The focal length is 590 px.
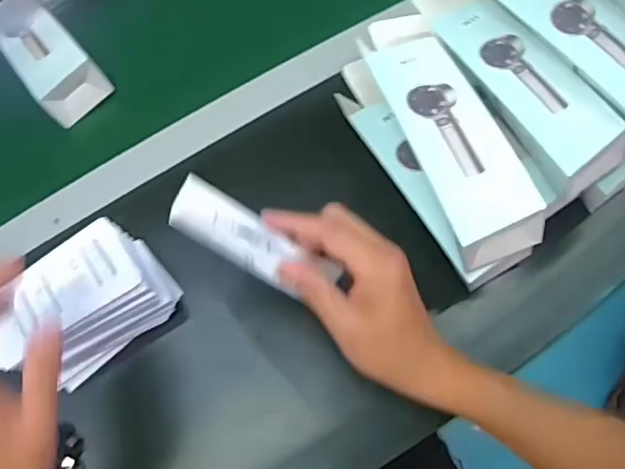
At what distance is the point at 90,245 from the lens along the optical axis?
1.282 feet

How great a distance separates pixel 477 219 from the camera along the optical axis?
346 millimetres

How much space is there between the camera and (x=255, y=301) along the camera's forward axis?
45.9 centimetres

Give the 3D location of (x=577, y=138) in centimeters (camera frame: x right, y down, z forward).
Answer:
(17.9, -6.1, 36.1)

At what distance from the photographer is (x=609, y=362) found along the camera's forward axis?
1118mm

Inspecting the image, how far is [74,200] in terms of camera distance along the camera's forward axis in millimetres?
489

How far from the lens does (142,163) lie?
0.497 meters

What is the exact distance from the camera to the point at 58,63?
18.86 inches

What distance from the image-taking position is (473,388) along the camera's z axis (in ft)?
1.117

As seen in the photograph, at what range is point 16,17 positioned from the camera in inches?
20.16

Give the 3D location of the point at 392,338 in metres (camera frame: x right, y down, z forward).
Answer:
(0.047, 0.060, 0.338)
